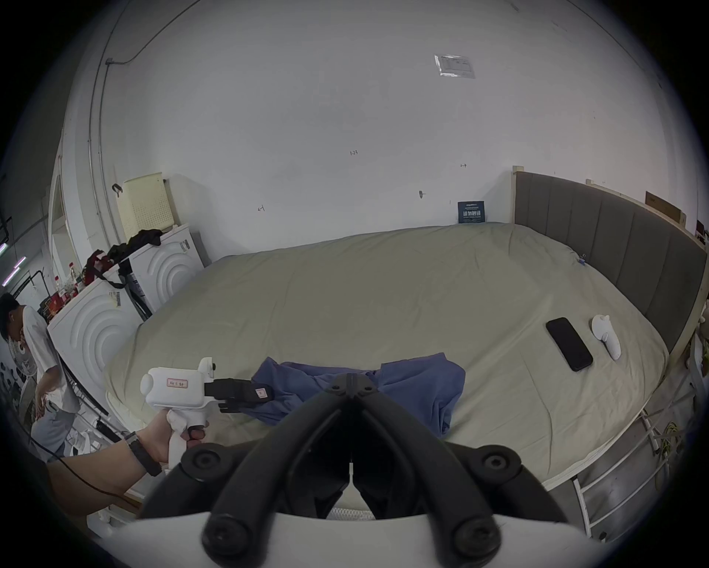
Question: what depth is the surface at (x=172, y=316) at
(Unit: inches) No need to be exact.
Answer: about 28 inches

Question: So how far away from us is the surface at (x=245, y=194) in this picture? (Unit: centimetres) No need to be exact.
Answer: about 117 centimetres

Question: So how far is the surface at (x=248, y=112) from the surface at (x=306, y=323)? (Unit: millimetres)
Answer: about 1309 millimetres

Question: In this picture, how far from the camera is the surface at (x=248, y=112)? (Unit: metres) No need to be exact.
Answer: about 0.89 metres

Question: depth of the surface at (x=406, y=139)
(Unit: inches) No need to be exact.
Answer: about 37 inches

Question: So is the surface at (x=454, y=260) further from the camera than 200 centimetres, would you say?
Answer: no

